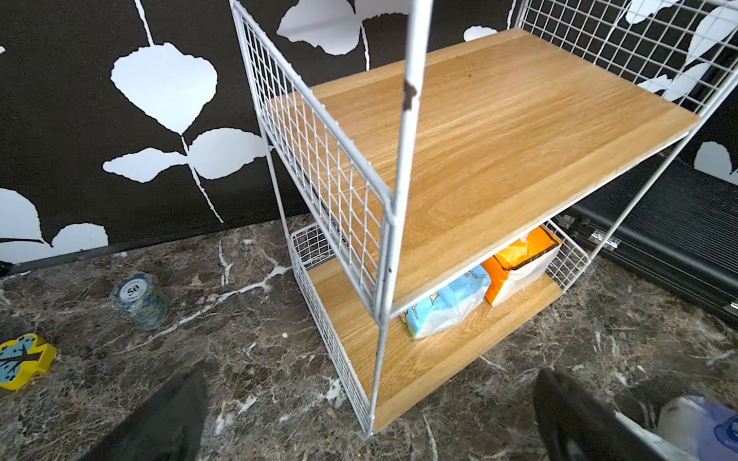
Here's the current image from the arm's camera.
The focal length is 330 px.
The spot at pixel (606, 148) — depth?
A: 21.6 centimetres
B: 12.0 centimetres
C: 70.0 centimetres
D: 38.9 centimetres
A
Give me the range from the camera to the spot at pixel (547, 155).
A: 38.9 centimetres
B: 131.4 centimetres
C: 21.2 centimetres
D: 71.5 centimetres
C
Range to the spot at pixel (563, 416)?
A: 2.3 centimetres
B: 8.7 centimetres
C: 5.6 centimetres
D: 3.6 centimetres
B
Depth ordering question: the spot at pixel (190, 375) in front of the spot at pixel (221, 119) relative to the camera?
A: No
B: Yes
B
85 centimetres — is the spot at pixel (149, 135) closer than that to the camera?
A: Yes
B: No
A
Work out how far the spot at pixel (313, 397) is from the camera's viewpoint.
A: 52.3 centimetres
B: 36.5 centimetres
C: 75.0 centimetres
B
What is the direct line distance between the spot at pixel (606, 148) and the spot at pixel (149, 135)?
A: 7.0 centimetres
B: 24.7 centimetres
C: 46.1 centimetres
D: 13.2 centimetres
C
